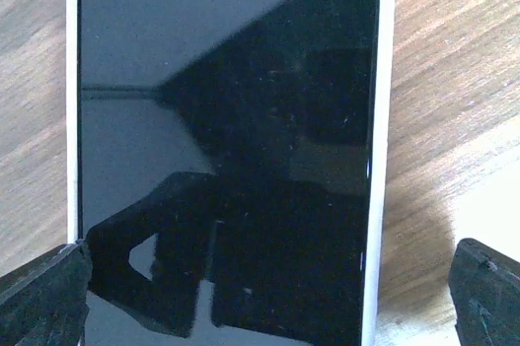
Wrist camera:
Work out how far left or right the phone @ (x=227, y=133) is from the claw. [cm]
left 1.0 cm
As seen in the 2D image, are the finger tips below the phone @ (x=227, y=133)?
yes
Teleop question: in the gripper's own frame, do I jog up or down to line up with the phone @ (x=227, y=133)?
up
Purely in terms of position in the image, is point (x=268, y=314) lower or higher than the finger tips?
lower
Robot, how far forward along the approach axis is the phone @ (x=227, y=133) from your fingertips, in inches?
about 0.6 in
